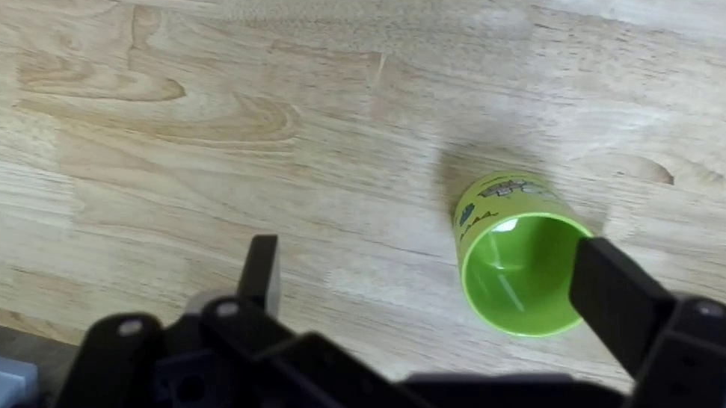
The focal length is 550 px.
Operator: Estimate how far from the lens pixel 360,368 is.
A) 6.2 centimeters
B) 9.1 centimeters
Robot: B
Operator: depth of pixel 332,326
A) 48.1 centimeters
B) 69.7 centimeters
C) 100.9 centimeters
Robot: A
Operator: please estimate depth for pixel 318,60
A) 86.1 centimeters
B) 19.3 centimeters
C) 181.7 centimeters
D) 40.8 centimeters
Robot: D
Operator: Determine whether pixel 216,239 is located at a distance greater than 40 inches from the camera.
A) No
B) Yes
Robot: A
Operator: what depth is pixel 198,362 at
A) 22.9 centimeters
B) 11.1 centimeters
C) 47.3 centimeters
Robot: B
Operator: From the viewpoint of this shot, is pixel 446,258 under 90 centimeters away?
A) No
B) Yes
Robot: B
